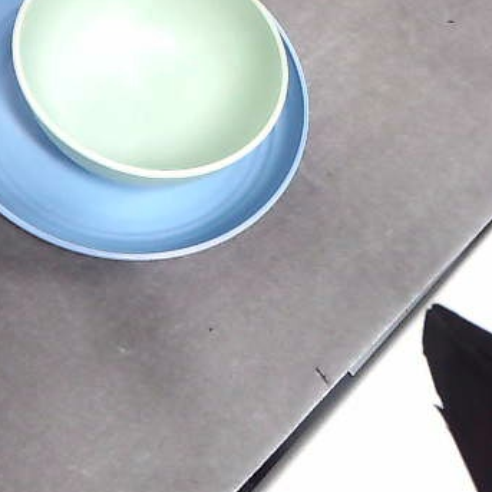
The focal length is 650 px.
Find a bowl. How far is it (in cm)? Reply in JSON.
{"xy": [151, 58], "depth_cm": 38.5}
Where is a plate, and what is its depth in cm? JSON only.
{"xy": [86, 213], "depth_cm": 33.7}
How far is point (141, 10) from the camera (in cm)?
38.2
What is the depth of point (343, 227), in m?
0.37
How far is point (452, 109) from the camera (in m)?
0.42
